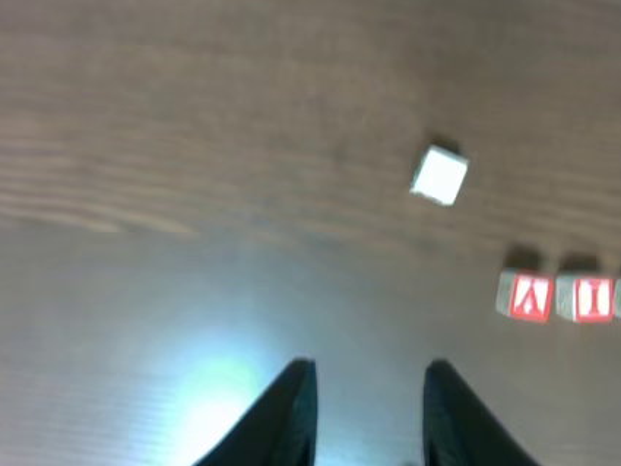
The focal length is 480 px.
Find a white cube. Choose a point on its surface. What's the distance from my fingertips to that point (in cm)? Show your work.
Where the fingertips would meet: at (361, 383), depth: about 9.5 cm
White cube: at (442, 171), depth: about 34.1 cm
Forward = object depth - fingertip depth = 34.1 - 9.5 = 24.6 cm
Right of the fingertips: about 5.5 cm
Down from the fingertips: about -6.5 cm
Total distance = sqrt(forward^2 + right^2 + down^2) = sqrt(24.6^2 + 5.5^2 + (-6.5)^2) = 26.0 cm
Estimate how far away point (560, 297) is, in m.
0.366
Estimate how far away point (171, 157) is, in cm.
35.7
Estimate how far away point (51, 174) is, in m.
0.350
